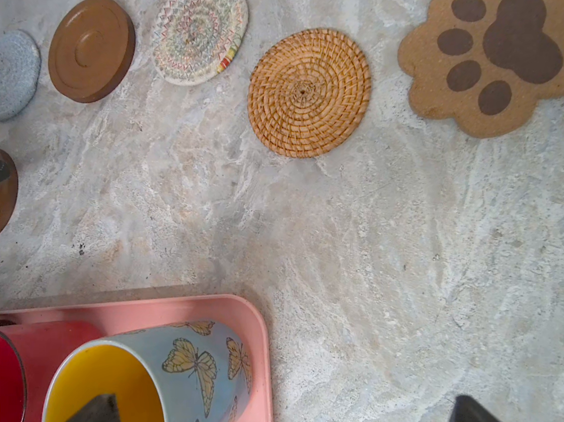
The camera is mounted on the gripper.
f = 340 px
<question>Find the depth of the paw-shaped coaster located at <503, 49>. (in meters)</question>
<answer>0.245 m</answer>
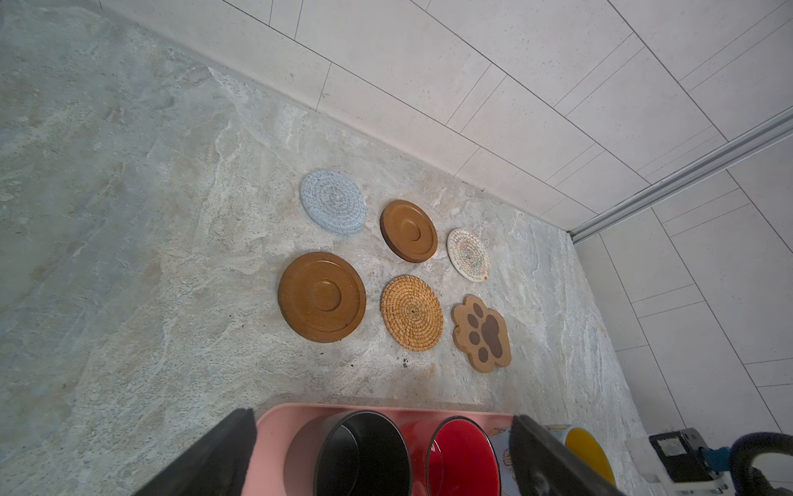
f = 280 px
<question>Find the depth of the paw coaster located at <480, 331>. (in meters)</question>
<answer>0.457 m</answer>
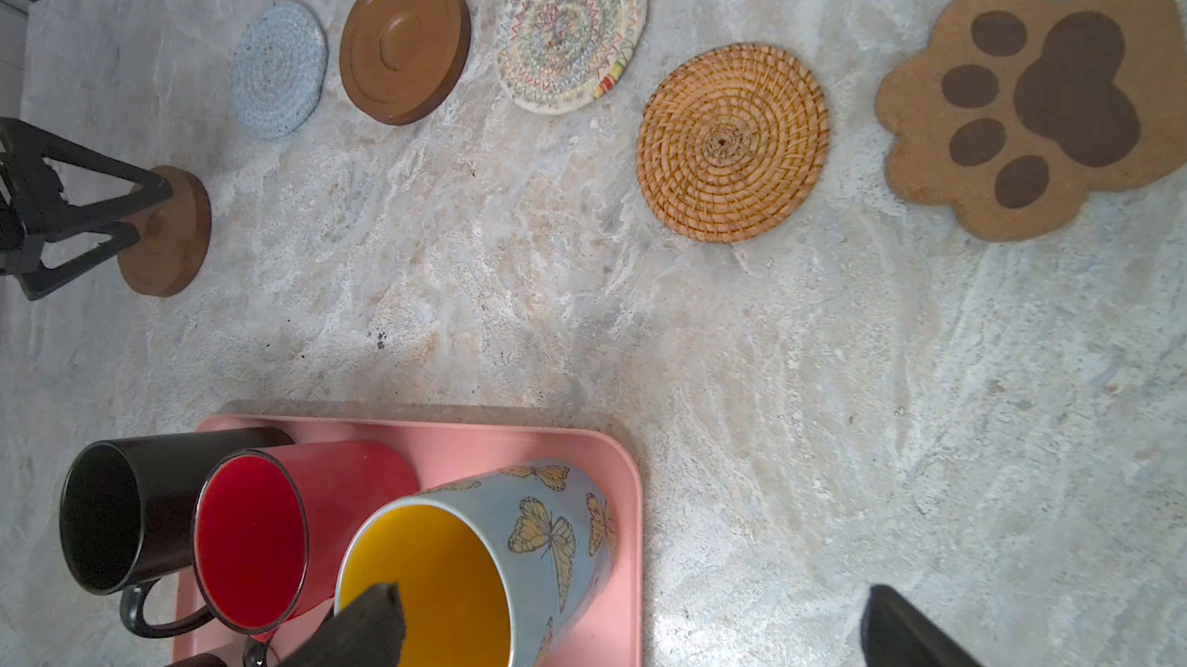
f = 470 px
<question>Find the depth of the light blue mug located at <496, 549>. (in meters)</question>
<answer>0.173 m</answer>
